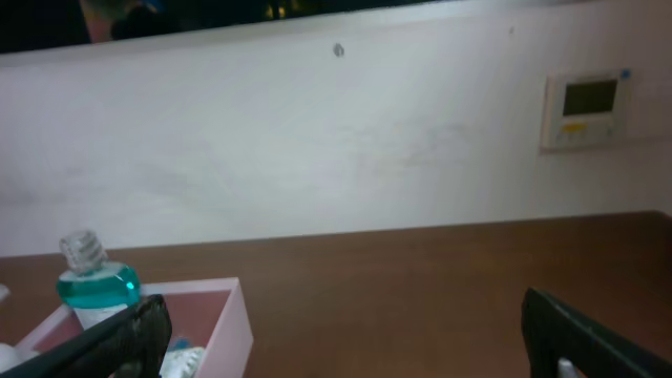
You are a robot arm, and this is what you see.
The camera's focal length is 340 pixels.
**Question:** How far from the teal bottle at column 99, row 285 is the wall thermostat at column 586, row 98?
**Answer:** Approximately 73.4cm.

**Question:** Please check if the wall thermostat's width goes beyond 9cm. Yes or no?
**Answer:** Yes.

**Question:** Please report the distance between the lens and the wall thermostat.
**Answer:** Approximately 55.8cm.

